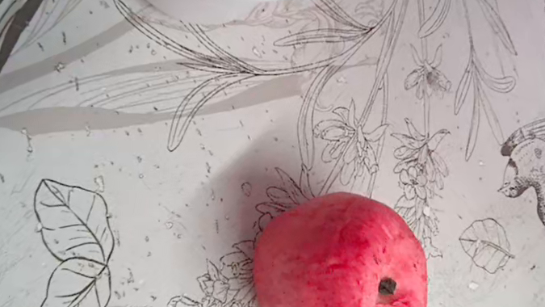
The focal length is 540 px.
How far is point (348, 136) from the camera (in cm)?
31.1
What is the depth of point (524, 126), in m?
0.390
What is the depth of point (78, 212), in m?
0.233
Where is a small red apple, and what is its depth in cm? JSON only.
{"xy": [338, 254], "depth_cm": 21.8}
